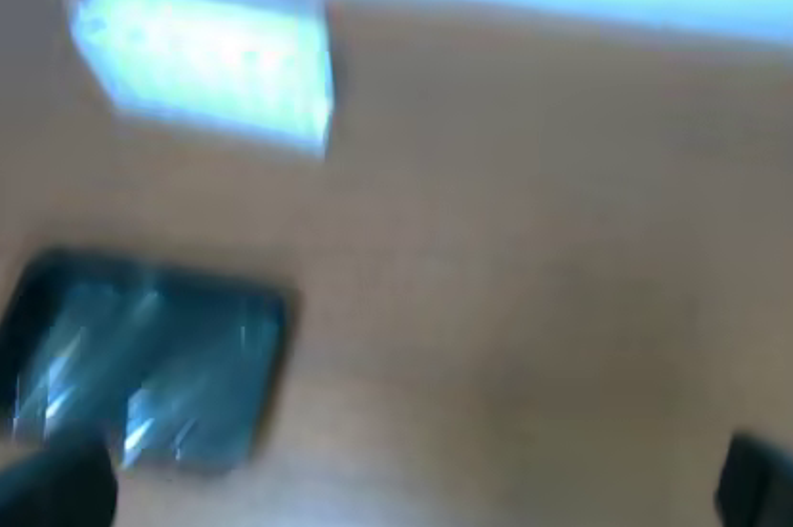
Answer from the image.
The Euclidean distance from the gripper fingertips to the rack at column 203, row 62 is 0.423 m.
